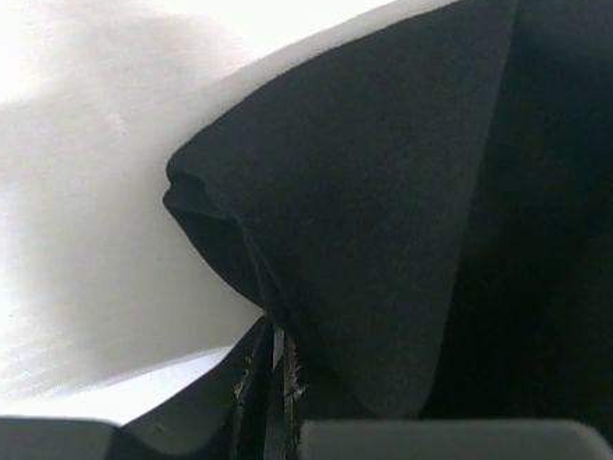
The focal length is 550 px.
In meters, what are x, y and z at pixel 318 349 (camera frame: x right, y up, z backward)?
(0.003, -0.028, -0.129)

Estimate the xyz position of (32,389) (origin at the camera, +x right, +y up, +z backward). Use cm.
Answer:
(-6.1, -3.5, -11.7)

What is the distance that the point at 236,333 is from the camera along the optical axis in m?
0.14

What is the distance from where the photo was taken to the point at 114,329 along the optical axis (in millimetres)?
121

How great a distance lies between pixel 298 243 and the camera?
0.396ft

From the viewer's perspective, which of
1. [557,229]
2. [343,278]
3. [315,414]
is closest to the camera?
[315,414]

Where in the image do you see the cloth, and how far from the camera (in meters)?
(507, 201), 0.154 meters

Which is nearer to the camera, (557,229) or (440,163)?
(440,163)

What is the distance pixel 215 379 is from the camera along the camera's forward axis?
0.10 meters

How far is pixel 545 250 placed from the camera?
16.9 cm

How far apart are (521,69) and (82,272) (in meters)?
0.11

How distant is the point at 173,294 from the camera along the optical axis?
12.5 cm

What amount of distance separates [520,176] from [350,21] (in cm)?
6.8

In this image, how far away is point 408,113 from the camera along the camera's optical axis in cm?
12.3

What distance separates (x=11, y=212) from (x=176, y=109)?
3.4 centimetres

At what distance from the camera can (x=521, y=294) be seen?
0.575ft

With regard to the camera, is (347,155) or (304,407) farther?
(347,155)
